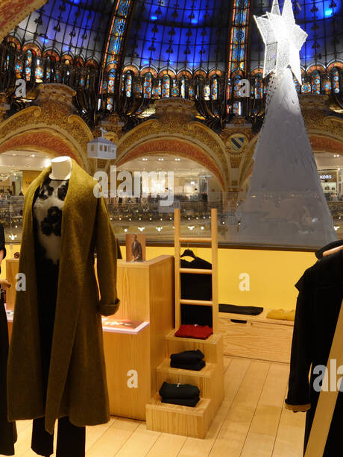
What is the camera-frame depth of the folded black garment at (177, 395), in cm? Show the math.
Edges: (158, 391), (200, 397)
Actual size across the line of sight ≈ 31.7 cm
Size in the image = √((200 - 158)² + (397 - 391)²) = 42 px
Focal length ≈ 490 px
Depth = focal length × actual size / size in the image = 490 × 31.7 / 42 = 369.8 cm
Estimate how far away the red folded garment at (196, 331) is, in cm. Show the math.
Edges: (176, 330), (212, 333)
Actual size across the line of sight ≈ 32.1 cm
Size in the image = √((212 - 176)² + (333 - 330)²) = 36 px
Depth = focal length × actual size / size in the image = 490 × 32.1 / 36 = 436.9 cm
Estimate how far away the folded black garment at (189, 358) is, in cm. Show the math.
Edges: (169, 360), (205, 361)
Actual size across the line of sight ≈ 29.1 cm
Size in the image = √((205 - 169)² + (361 - 360)²) = 36 px
Depth = focal length × actual size / size in the image = 490 × 29.1 / 36 = 396.1 cm
